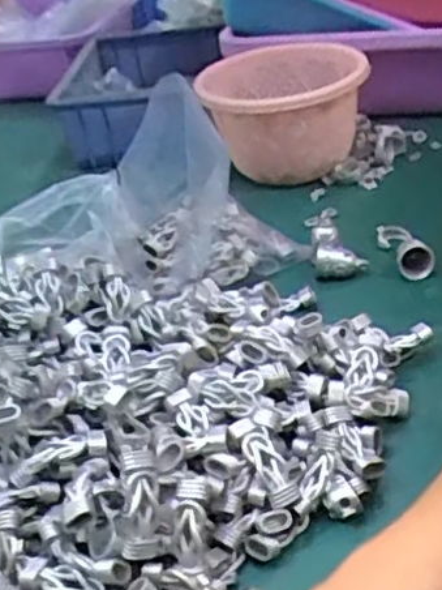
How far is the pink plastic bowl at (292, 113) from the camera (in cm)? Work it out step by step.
Endpoints: (193, 83), (365, 83)
Physical span ≈ 14.2 cm
Apparent span = 365 − 193 = 172 px
Focal length ≈ 800 px
Depth = focal length × physical span / apparent span = 800 × 14.2 / 172 = 66.0 cm
